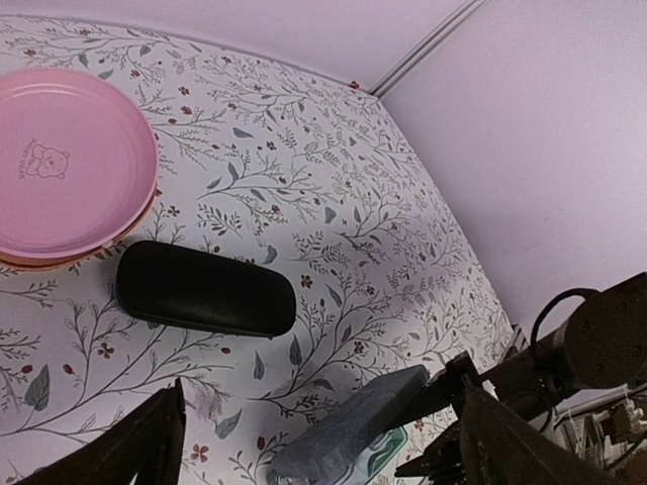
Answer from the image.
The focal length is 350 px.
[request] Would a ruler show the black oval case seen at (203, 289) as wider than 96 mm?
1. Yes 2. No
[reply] 2. No
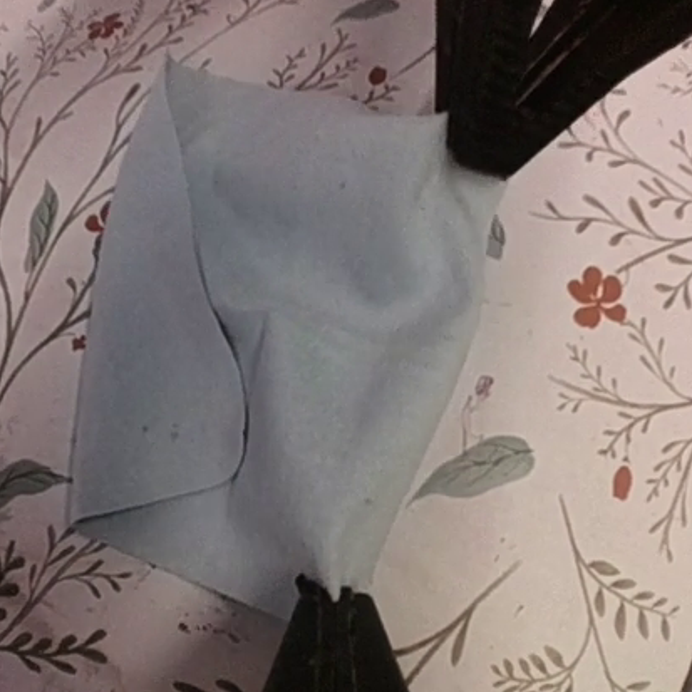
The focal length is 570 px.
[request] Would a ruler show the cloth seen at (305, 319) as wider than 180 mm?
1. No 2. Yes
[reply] 1. No
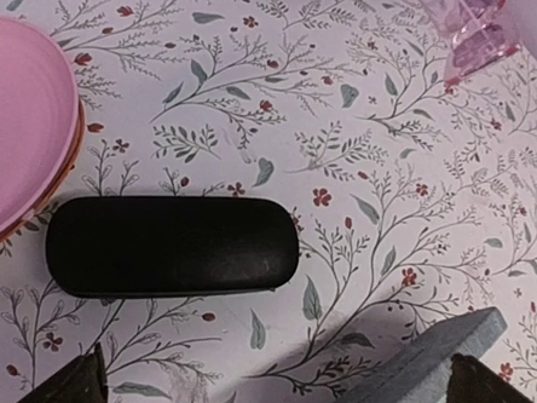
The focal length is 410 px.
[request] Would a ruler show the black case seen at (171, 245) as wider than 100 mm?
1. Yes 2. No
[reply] 2. No
